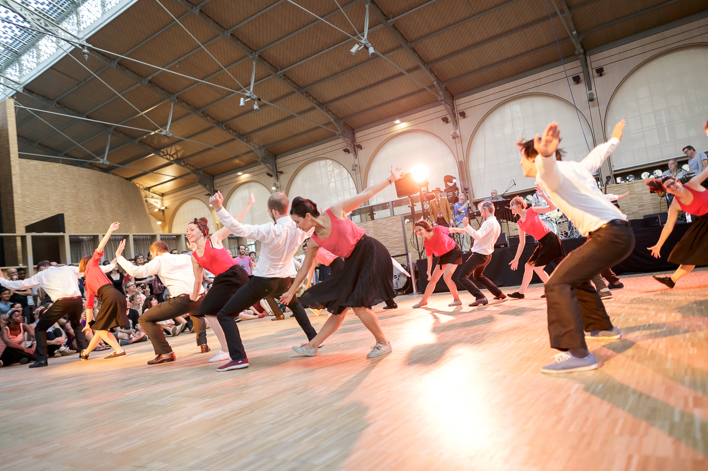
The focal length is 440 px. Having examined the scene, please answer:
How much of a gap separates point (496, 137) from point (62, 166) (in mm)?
16550

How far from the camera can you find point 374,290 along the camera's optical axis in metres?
3.20

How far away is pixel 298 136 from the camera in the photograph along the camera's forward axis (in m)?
18.8

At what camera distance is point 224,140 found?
19207mm

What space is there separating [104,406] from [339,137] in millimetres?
16461

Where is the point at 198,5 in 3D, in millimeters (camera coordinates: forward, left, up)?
(12690, 4502, 6672)

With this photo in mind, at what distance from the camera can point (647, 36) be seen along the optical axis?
13092 millimetres

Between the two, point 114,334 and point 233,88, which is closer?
point 114,334

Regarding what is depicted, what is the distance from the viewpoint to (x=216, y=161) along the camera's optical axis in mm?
21095

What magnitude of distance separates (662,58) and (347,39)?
9412 mm

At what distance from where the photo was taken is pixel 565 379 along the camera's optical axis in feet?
7.11

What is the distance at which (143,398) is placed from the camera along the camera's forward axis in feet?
9.69

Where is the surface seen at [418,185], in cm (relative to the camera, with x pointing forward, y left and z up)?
(1197, -175, 136)

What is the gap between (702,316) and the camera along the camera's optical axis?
3260 mm

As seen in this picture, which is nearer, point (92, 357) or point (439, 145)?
point (92, 357)

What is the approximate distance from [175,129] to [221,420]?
1846 cm

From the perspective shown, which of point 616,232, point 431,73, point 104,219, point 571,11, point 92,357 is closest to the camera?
point 616,232

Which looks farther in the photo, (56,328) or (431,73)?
(431,73)

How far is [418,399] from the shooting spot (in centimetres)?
215

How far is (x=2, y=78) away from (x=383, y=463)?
21076mm

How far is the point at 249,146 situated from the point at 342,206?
1717 cm

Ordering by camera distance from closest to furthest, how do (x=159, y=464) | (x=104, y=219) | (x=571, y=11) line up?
(x=159, y=464) → (x=571, y=11) → (x=104, y=219)

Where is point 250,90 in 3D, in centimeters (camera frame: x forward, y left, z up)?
(1372, 323, 453)
